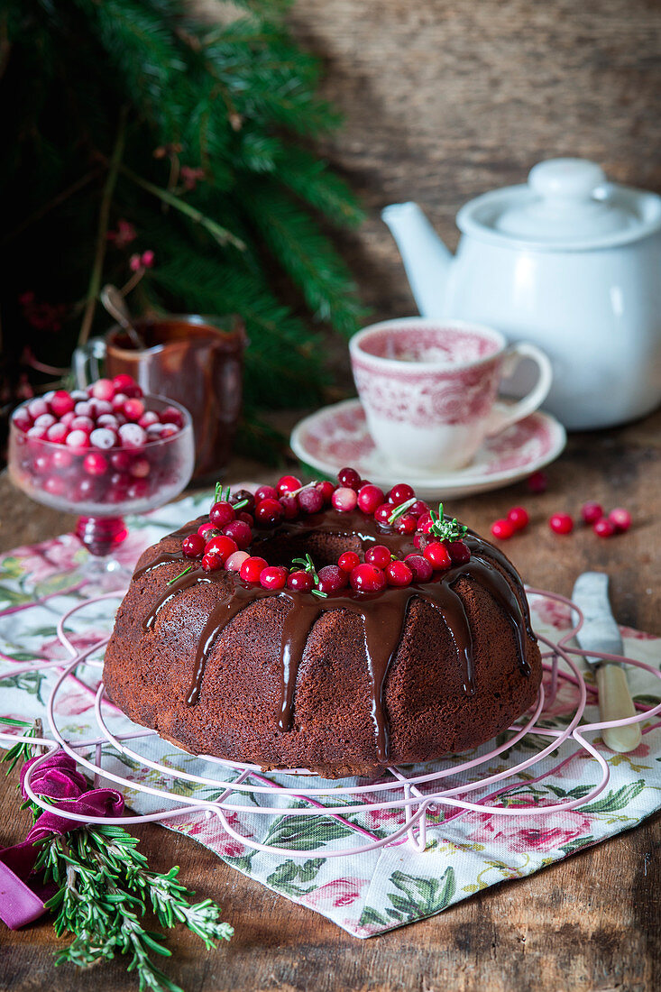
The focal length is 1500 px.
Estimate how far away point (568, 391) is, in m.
0.94
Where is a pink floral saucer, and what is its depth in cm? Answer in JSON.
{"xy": [481, 475], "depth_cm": 88.7}
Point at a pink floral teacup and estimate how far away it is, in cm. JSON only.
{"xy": [439, 389], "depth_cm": 85.3}
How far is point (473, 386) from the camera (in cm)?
85.9
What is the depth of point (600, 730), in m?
0.65
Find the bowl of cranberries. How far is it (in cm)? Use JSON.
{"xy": [101, 456], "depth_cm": 74.9}
